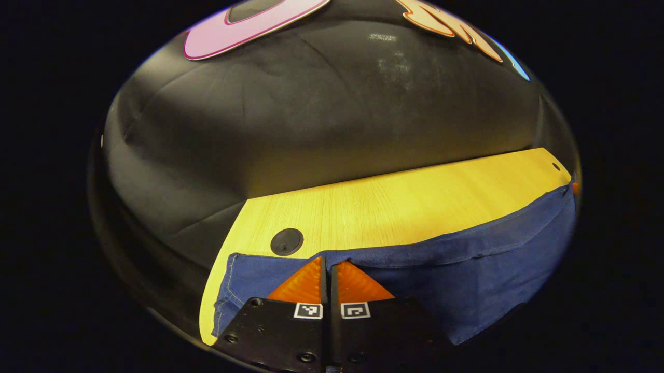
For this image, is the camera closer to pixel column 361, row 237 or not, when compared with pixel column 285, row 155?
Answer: Yep
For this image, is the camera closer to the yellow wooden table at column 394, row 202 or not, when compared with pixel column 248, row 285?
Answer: Nope
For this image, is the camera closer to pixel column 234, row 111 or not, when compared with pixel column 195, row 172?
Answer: Yep
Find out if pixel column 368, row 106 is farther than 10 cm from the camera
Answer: Yep
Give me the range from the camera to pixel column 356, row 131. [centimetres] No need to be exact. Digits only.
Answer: 24
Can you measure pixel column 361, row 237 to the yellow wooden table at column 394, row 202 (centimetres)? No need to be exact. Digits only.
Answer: 9
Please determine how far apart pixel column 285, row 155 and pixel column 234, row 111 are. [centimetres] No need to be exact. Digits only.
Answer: 12
